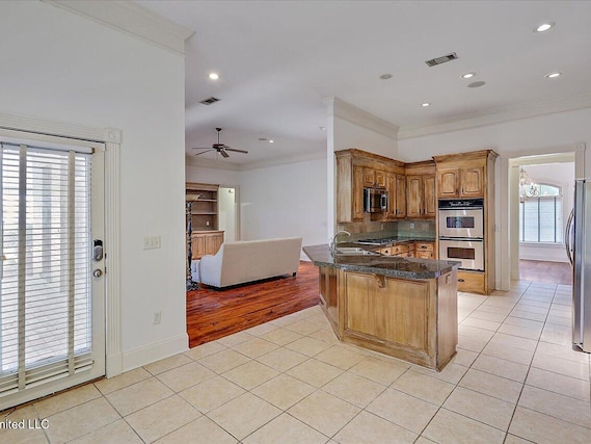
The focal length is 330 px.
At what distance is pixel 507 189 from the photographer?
5.69 meters

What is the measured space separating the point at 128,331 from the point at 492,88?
5513 millimetres

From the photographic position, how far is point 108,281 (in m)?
2.76

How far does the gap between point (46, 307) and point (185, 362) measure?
1.23 metres

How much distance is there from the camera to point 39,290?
2.41 metres

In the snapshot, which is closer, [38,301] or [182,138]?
[38,301]

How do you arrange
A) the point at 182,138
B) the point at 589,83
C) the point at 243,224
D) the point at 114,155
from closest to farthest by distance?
the point at 114,155
the point at 182,138
the point at 589,83
the point at 243,224

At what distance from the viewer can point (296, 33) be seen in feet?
10.8

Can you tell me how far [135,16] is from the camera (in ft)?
9.40

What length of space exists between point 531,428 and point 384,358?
1.19m

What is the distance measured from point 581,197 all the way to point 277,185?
760cm

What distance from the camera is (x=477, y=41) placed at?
3.47 m

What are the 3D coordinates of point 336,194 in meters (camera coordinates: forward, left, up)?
(5.27, -0.64, 0.43)

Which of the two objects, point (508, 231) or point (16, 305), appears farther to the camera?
point (508, 231)

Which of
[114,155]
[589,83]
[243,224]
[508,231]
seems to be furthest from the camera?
[243,224]

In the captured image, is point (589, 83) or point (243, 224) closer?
point (589, 83)

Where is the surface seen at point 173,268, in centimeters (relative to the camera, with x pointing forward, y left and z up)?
(321, 119, -46)

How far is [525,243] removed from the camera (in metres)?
9.65

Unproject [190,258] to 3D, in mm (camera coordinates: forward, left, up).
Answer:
(6473, 2062, -714)

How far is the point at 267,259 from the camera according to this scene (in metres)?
6.33

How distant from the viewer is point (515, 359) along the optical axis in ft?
10.2

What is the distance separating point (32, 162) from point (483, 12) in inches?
155

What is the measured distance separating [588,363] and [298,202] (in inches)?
287
